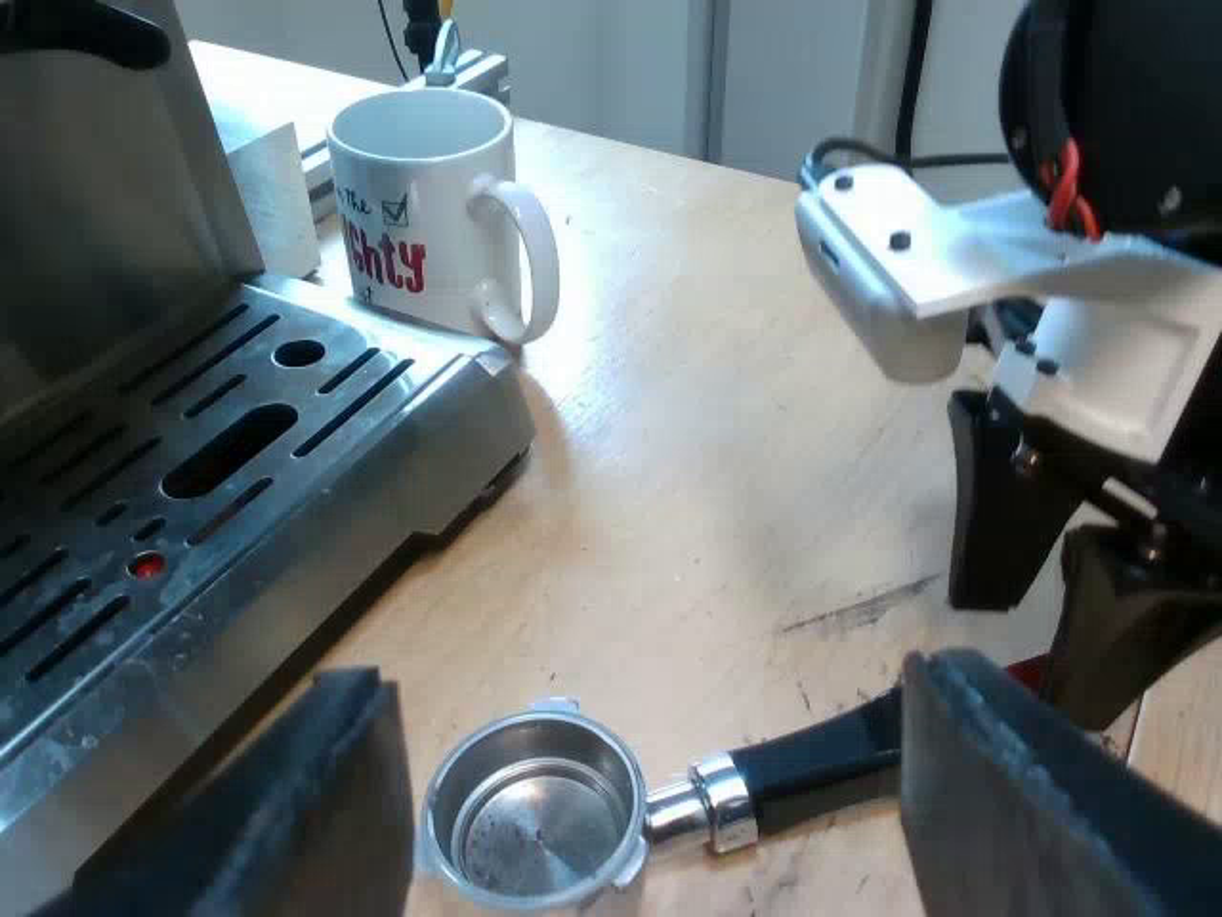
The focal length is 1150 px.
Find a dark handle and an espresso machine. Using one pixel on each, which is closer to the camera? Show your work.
Dark handle: pixel (821, 768), depth ~ 33.3 cm
Espresso machine: pixel (235, 444), depth ~ 40.0 cm
Depths: 33.3 < 40.0
Closer to the camera: dark handle
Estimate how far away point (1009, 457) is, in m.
0.327
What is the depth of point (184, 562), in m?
0.349
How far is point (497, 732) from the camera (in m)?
0.320
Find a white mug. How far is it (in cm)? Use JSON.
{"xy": [434, 211], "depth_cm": 49.4}
